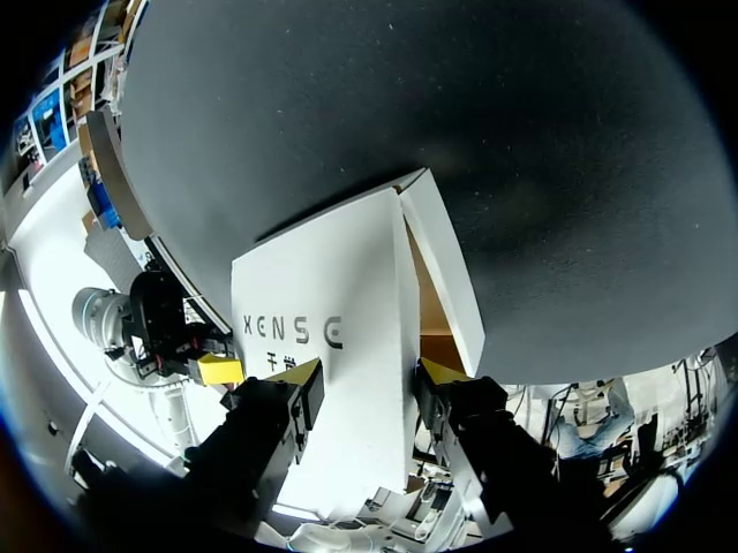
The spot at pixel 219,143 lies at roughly 169mm from the camera.
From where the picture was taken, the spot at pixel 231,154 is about 174mm away.
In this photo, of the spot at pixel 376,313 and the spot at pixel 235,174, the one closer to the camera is the spot at pixel 376,313.
